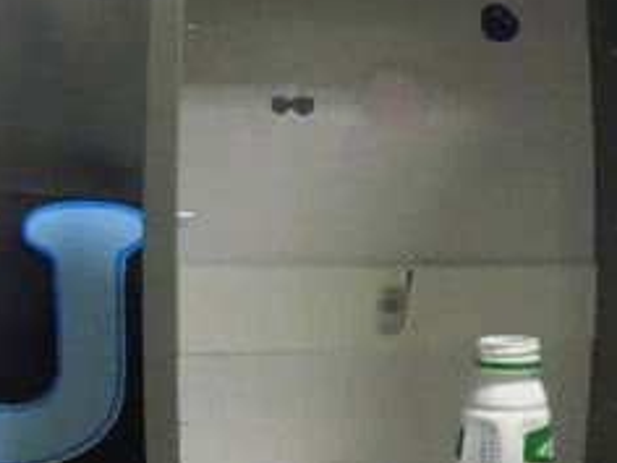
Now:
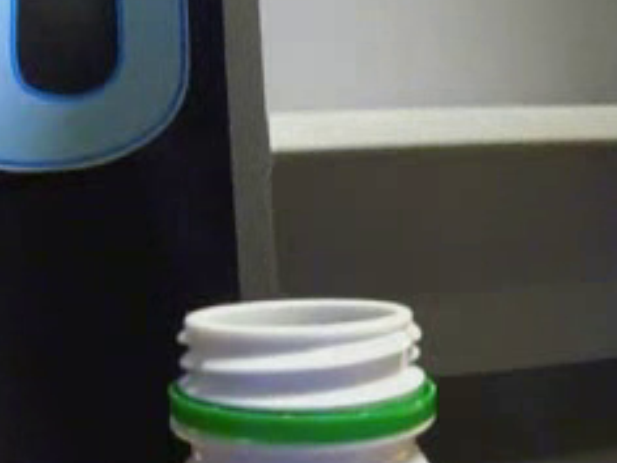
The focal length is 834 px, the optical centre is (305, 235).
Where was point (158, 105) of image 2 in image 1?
[93, 420]
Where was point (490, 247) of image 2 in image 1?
out of view
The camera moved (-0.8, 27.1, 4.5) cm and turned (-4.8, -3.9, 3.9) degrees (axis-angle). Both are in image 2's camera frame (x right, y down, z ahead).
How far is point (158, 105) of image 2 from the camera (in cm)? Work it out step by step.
Match in image 1: (93, 420)
Lens distortion: too large to triangulate
Estimated depth ≈ 72.3 cm
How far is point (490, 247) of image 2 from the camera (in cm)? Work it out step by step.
Match in image 1: out of view, so can't triangulate
Estimated depth ≈ 57.6 cm
